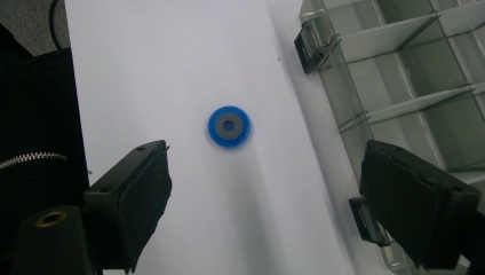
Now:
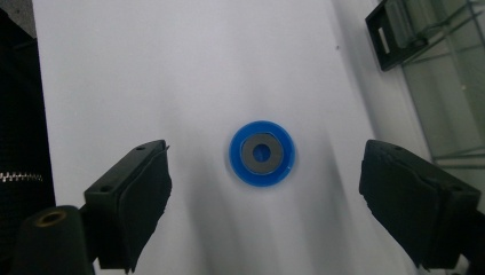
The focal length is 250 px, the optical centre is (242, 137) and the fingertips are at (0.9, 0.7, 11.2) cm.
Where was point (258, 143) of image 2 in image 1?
[226, 119]
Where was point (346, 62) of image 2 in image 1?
[284, 69]
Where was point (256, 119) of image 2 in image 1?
[225, 104]
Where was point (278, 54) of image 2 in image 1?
[239, 63]
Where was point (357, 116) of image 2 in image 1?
[292, 103]
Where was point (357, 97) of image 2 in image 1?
[291, 91]
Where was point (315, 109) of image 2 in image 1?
[264, 98]
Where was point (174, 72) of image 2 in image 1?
[170, 76]
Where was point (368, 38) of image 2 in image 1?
[296, 53]
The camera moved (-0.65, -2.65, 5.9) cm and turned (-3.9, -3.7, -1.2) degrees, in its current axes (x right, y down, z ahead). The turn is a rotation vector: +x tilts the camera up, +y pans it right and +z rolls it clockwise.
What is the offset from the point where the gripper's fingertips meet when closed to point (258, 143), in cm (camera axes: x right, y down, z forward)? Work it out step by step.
Match in image 1: (226, 119)
Lens distortion: small
Without the rotation = (226, 119) rotated by (3.9, 3.7, 1.2) degrees = (243, 102)
Disparity in y = 102 - 143 = -41 px
Pixels from centre = 102 - 137 = -35 px
Depth = (focal length * move down - pixels from centre * move ahead) / disparity = (250 * (-2.65) - (-35) * 5.9) / (-41) = (-662.5 - (-206.5)) / (-41) = -456 / (-41) = 11.1 cm
Right of the camera = (x - centre x) * depth / focal length = (258 - 242) * 11.1 / 250 = 0.7 cm
Down from the camera = (y - centre y) * depth / focal length = (143 - 137) * 11.1 / 250 = 0.3 cm
Offset = (right, down, depth) - fingertips = (0.7, 0.3, 11.1) - (0.9, 0.7, 11.2) = (-0.2, -0.4, -0.1) cm
Between the fingers? yes
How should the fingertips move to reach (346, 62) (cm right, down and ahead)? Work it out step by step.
Match in image 1: (284, 69)
Lens distortion: small
Without the rotation = (284, 69) rotated by (3.9, 3.7, 1.2) degrees = (304, 50)
Disparity in x = 304 - 346 = -42 px
Pixels from centre = 304 - 242 = 62 px
Depth = (focal length * move right - pixels from centre * move ahead) / disparity = (250 * (-0.65) - 62 * 5.9) / (-42) = (-162.5 - 365.8) / (-42) = -528.3 / (-42) = 12.6 cm
Right of the camera = (x - centre x) * depth / focal length = (346 - 242) * 12.6 / 250 = 5.2 cm
Down from the camera = (y - centre y) * depth / focal length = (62 - 137) * 12.6 / 250 = -3.8 cm
Offset = (right, down, depth) - fingertips = (5.2, -3.8, 12.6) - (0.9, 0.7, 11.2) = (4.3, -4.5, 1.4) cm
Between the fingers? no
